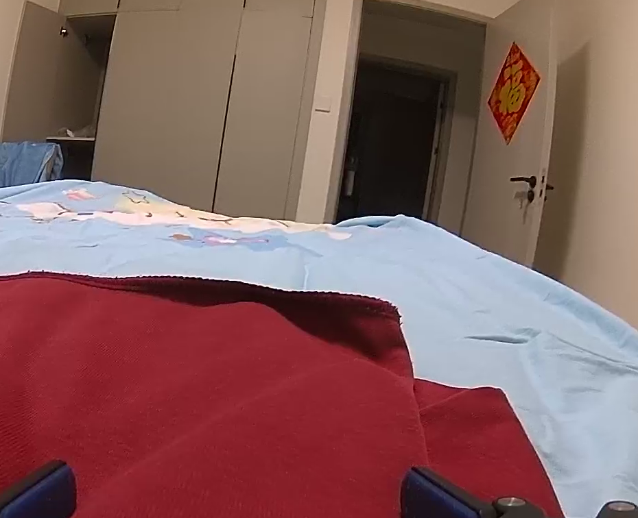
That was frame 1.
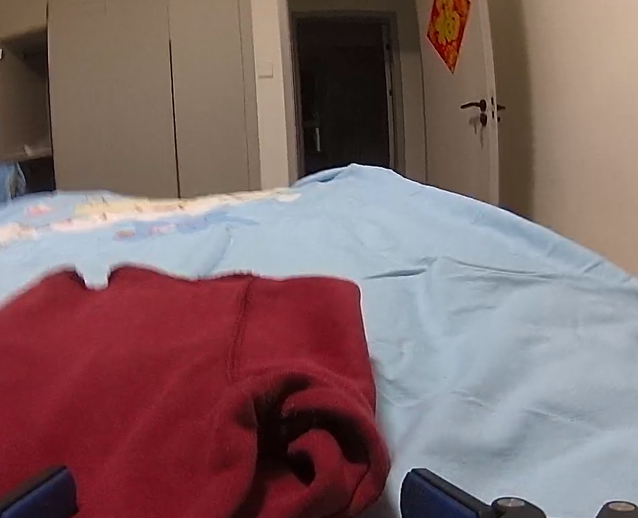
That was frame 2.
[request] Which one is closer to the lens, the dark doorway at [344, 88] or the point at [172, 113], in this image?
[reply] point at [172, 113]
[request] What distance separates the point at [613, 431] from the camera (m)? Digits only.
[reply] 0.19
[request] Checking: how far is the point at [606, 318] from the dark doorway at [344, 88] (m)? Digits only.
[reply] 4.40
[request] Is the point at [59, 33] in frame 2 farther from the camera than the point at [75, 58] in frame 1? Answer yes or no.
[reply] no
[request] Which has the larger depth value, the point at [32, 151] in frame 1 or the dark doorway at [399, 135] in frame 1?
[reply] dark doorway at [399, 135] in frame 1
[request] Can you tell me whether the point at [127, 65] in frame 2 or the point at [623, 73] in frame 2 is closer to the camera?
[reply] point at [623, 73] in frame 2
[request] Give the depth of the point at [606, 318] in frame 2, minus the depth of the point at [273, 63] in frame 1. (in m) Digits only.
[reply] -2.57
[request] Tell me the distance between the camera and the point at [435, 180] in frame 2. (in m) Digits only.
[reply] 2.94
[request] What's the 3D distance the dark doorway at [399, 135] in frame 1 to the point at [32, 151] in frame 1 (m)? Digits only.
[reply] 3.10
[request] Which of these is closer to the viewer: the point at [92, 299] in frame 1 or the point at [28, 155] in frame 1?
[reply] point at [92, 299] in frame 1
